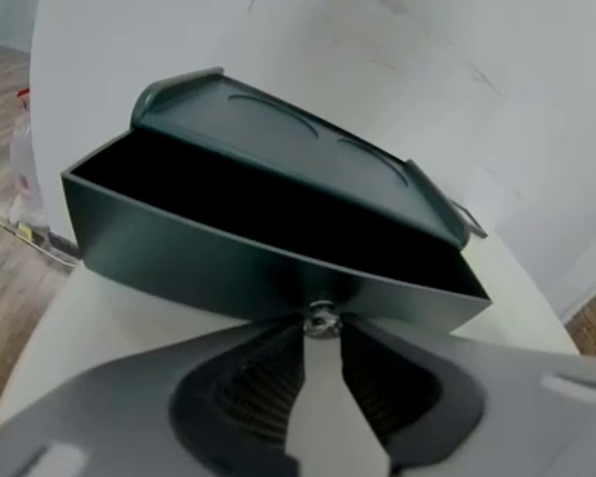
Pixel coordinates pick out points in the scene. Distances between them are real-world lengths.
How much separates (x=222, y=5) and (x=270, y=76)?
0.152 metres

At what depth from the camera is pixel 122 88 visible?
34.8 centimetres

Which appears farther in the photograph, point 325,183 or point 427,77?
point 427,77

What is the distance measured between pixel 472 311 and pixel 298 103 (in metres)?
0.411

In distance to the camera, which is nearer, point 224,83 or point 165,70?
point 224,83

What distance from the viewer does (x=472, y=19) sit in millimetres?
247

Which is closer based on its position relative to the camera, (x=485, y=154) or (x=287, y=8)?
(x=287, y=8)

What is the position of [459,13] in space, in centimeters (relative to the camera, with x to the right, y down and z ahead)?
(29.2, -40.0, 24.4)

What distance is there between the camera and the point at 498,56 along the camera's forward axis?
284mm

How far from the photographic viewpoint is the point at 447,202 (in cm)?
18.6

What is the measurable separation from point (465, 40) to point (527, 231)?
0.705 metres

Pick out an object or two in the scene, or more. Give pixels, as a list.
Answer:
- small knob [321, 316]
- drawer [264, 254]

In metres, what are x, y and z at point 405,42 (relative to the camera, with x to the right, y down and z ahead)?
(0.190, -0.344, 0.299)

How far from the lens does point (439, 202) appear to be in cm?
18.9

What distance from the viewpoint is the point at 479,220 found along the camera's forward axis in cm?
57.8

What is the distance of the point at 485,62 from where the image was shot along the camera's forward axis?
298 millimetres

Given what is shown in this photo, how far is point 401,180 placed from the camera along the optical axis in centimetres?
19.6

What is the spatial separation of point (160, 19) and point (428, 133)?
57.1 centimetres
